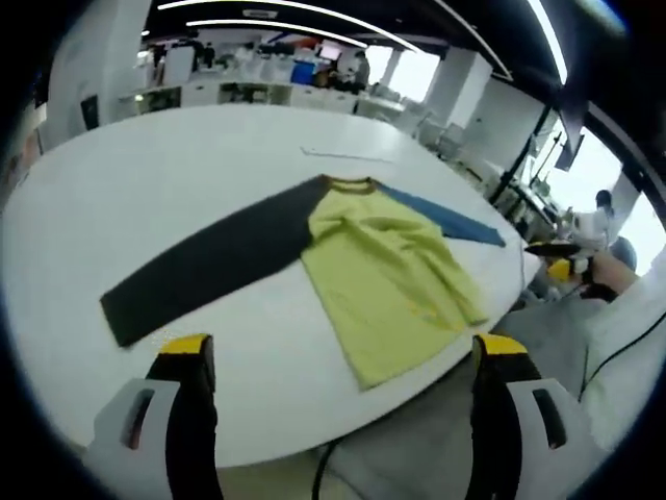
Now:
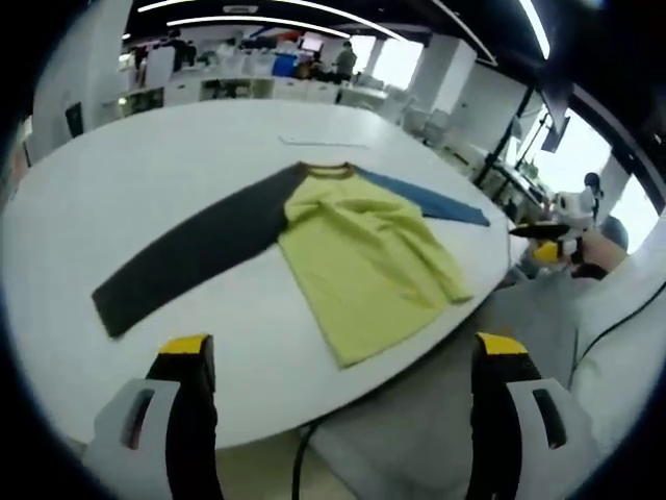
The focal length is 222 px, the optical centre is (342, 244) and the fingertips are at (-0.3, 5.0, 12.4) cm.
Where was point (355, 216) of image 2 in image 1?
[378, 234]
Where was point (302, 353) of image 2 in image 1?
[321, 372]
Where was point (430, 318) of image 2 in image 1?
[449, 340]
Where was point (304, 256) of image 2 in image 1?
[327, 274]
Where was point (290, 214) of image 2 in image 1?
[315, 229]
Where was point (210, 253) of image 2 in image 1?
[230, 266]
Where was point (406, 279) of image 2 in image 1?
[427, 301]
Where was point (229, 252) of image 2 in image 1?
[250, 267]
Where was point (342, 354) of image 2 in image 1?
[364, 376]
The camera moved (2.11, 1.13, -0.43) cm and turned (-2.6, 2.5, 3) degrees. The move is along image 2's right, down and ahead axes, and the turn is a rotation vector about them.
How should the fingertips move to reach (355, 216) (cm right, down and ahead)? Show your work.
Match in image 1: (378, 234)
Lens distortion: too large to triangulate
Estimated depth ≈ 36.2 cm
Right of the camera = (x − centre x) × depth / focal length = (355 − 342) × 36.2 / 222 = 2.1 cm
Down from the camera = (y − centre y) × depth / focal length = (216 − 244) × 36.2 / 222 = -4.6 cm
Offset = (right, down, depth) − fingertips = (2.1, -4.6, 36.2) − (-0.3, 5.0, 12.4) = (2.4, -9.6, 23.8) cm
Between the fingers? no
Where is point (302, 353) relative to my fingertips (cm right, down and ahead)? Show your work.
Match in image 1: (321, 372)
Lens distortion: too large to triangulate
Estimated depth ≈ 20.7 cm
Right of the camera ≈ -4.1 cm
Down from the camera ≈ 11.3 cm
Offset = (right, down, depth) − fingertips = (-4.1, 11.3, 20.7) − (-0.3, 5.0, 12.4) = (-3.8, 6.3, 8.3) cm
Between the fingers? no
